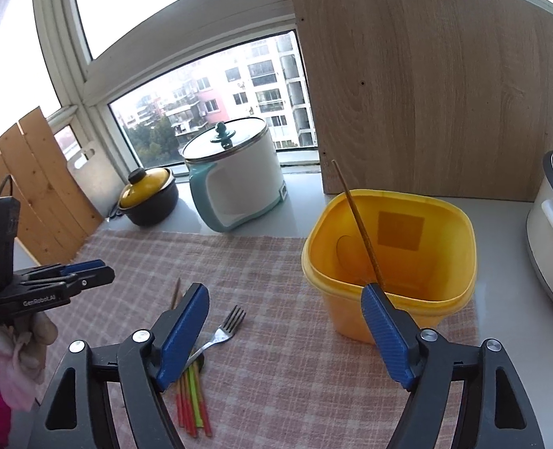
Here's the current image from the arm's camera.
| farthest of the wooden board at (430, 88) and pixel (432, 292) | wooden board at (430, 88) |
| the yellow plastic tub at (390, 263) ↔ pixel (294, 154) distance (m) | 0.38 |
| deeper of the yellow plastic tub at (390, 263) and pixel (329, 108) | pixel (329, 108) |
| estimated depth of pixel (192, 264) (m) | 0.42 |
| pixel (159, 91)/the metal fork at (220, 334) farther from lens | pixel (159, 91) |
